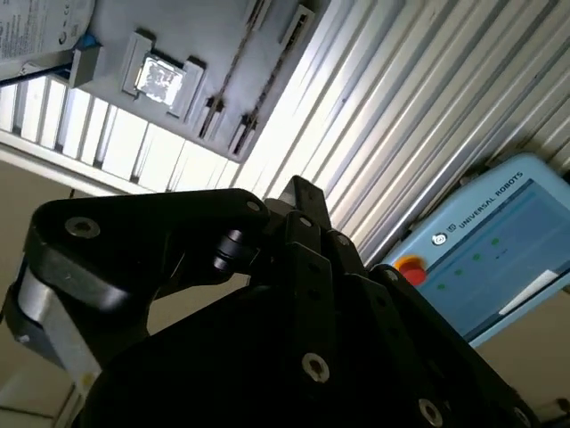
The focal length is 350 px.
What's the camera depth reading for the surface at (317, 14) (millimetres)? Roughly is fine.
304 millimeters

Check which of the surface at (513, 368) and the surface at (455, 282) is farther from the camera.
the surface at (513, 368)

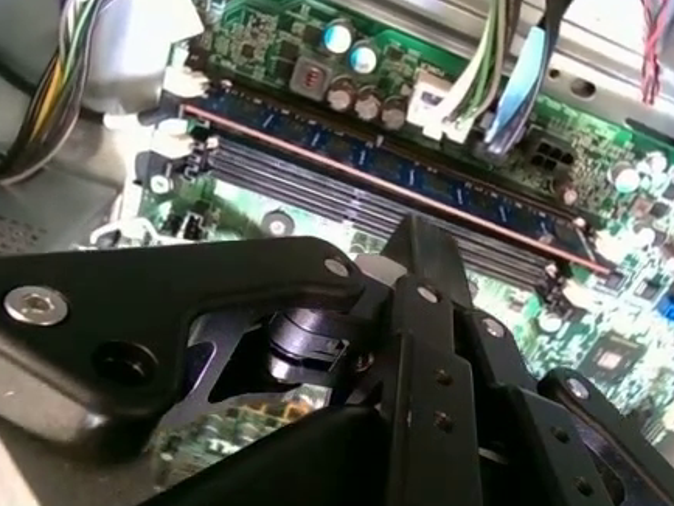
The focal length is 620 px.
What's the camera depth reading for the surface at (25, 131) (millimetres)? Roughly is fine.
212 millimeters

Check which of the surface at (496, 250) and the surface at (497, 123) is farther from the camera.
the surface at (496, 250)

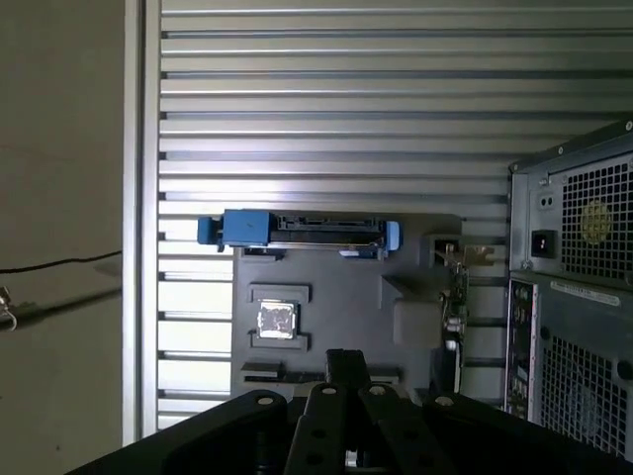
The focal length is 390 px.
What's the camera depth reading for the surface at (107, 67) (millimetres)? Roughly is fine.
1203 millimeters

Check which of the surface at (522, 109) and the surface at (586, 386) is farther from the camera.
the surface at (522, 109)

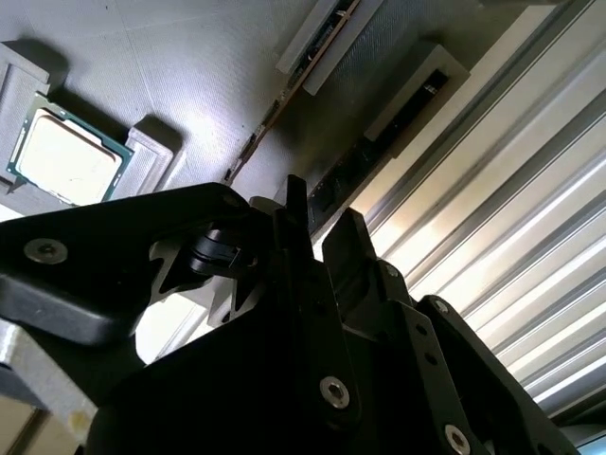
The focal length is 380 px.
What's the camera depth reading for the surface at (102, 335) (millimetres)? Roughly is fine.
65 millimeters

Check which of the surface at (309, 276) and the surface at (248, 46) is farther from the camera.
the surface at (248, 46)

